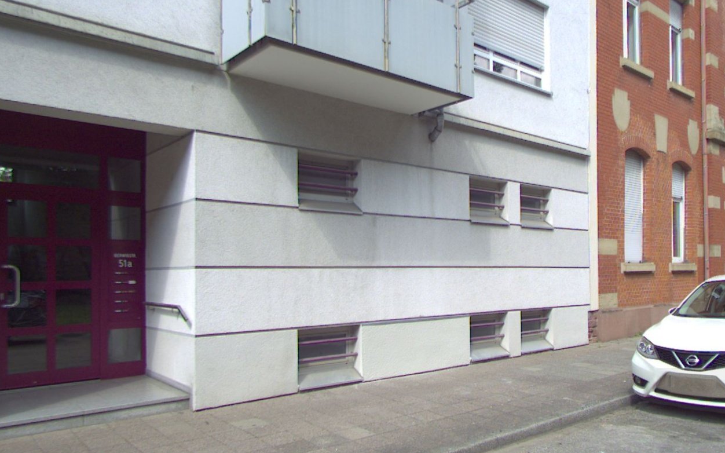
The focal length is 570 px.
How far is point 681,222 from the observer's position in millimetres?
13901

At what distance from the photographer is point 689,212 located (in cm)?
1370

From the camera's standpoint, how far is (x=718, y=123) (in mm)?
14191

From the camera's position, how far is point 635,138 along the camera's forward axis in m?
11.8

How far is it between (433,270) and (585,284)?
4011 mm

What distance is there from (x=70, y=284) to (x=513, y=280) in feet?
20.6

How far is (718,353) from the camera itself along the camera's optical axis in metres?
5.45

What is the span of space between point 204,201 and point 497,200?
16.4 feet

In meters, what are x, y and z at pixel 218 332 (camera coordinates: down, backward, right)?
(1.09, -6.15, -1.52)

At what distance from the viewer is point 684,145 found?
523 inches

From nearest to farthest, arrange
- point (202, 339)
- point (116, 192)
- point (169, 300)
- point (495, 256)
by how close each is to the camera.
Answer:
1. point (202, 339)
2. point (169, 300)
3. point (116, 192)
4. point (495, 256)

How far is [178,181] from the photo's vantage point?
21.3 ft

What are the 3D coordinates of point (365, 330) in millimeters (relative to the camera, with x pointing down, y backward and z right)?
(1287, -7319, 37)

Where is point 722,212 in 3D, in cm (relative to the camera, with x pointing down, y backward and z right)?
(-37, -1414, 923)

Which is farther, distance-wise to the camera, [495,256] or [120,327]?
[495,256]

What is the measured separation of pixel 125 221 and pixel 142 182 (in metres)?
0.97

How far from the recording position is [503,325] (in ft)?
30.2

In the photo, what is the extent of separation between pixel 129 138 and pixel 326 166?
2385 mm

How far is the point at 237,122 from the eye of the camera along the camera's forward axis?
6.46 metres

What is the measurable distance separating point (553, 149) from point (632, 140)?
2.78 metres

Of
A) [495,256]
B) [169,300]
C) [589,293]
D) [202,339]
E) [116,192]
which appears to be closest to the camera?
[202,339]

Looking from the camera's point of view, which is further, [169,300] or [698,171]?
[698,171]

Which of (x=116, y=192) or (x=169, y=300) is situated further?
(x=116, y=192)
